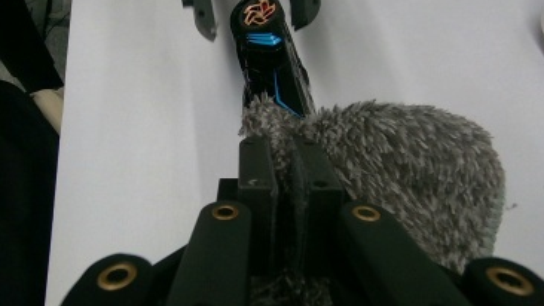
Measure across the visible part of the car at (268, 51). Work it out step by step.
True size ≈ 2.7 cm
Endpoints: (238, 57), (294, 46)
Size in pixels = √((294 - 238)² + (57 - 46)²) = 57 px
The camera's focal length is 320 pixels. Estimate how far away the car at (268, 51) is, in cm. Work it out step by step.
Distance from the camera = focal length × true size / size in pixels = 320 × 2.7 / 57 = 15.2 cm
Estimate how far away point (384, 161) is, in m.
0.105
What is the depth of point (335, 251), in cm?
7.2
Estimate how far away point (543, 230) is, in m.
0.161
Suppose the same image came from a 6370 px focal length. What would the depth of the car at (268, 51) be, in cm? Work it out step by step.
Distance from the camera = focal length × true size / size in pixels = 6370 × 2.7 / 57 = 301.7 cm
